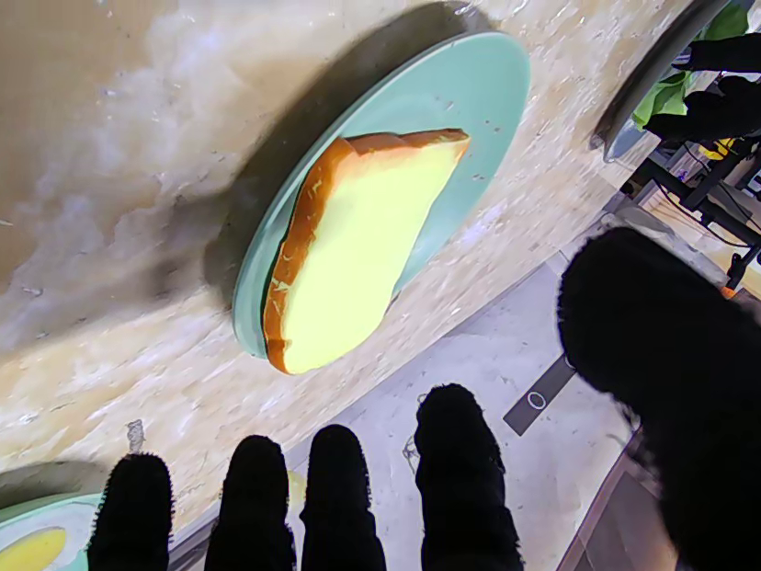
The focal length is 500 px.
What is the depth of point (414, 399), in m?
0.702
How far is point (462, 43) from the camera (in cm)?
17.1
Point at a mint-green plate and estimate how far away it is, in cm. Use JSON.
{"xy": [458, 88], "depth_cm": 21.5}
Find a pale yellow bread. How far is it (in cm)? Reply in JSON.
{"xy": [380, 173], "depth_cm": 20.4}
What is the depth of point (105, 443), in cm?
25.1
